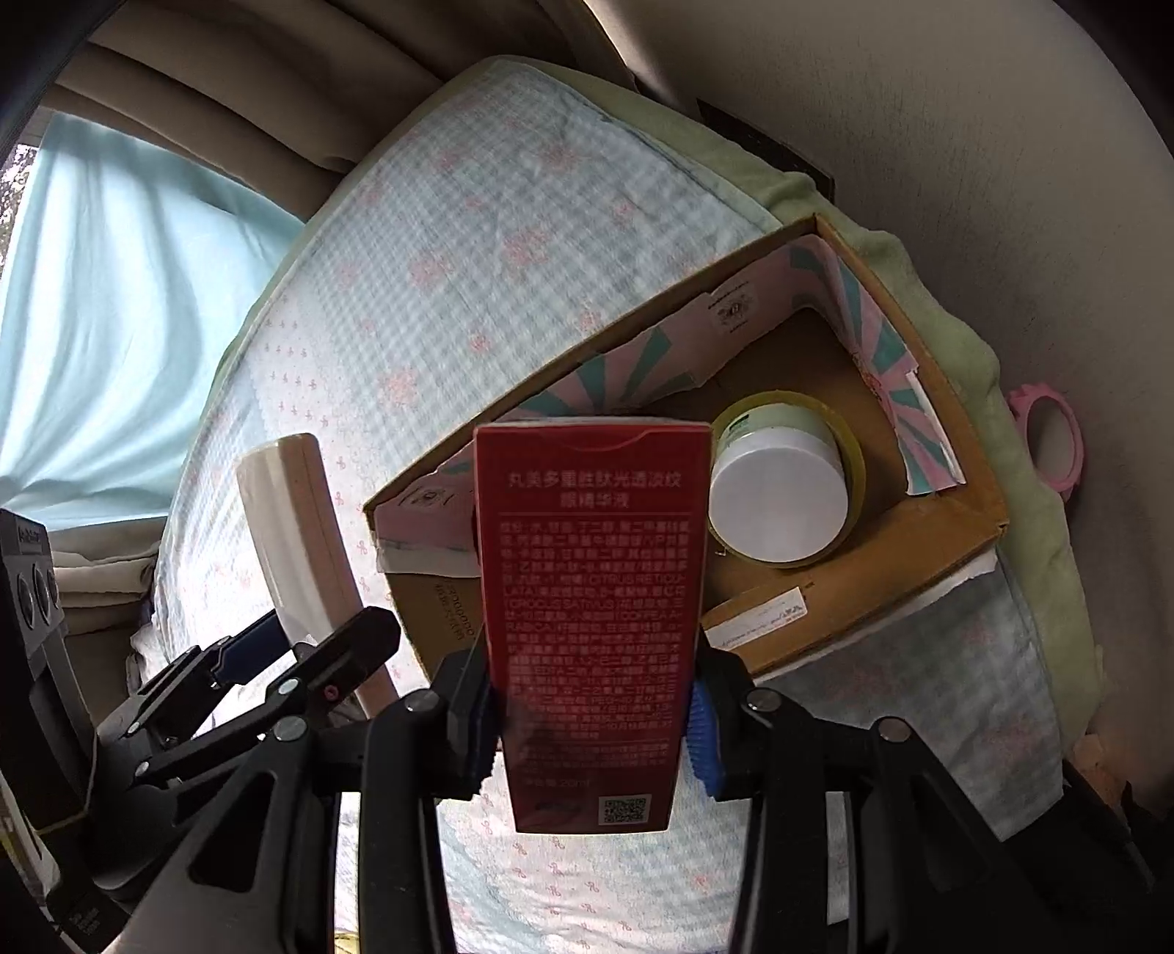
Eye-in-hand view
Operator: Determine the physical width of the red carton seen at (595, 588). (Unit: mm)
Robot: Approximately 41 millimetres
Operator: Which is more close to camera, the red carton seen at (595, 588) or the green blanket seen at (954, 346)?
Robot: The red carton
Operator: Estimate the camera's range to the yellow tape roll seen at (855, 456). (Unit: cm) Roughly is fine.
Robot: Approximately 20 centimetres
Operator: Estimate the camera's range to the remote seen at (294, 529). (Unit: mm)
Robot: Approximately 120 millimetres
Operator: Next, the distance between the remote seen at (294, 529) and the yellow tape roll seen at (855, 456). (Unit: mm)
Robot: Approximately 246 millimetres
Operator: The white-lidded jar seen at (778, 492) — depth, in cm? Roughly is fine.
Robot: Approximately 19 centimetres
